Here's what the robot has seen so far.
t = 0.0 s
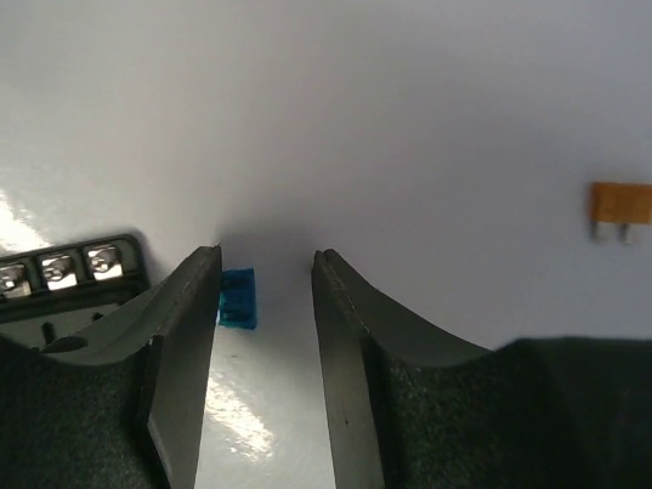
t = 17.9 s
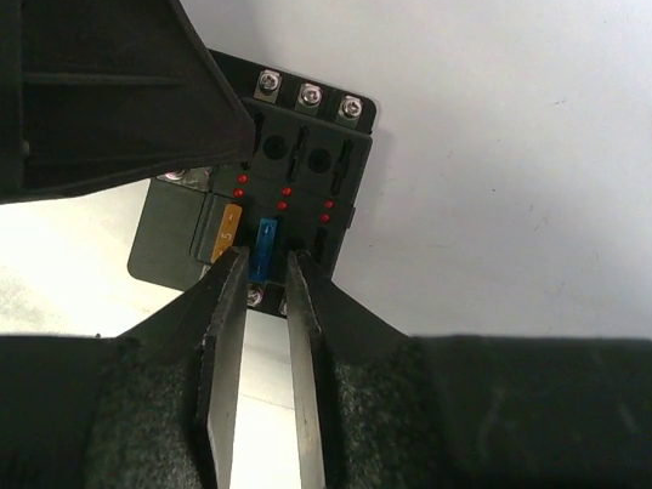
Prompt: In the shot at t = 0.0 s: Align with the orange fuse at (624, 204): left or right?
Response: right

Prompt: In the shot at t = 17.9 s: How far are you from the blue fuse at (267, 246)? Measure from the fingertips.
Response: approx. 1.4 cm

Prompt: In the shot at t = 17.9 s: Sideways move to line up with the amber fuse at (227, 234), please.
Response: 1.1 cm to the left

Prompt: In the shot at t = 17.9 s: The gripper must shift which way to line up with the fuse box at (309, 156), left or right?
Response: right

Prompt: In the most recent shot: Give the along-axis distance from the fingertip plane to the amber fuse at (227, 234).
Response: approx. 1.3 cm

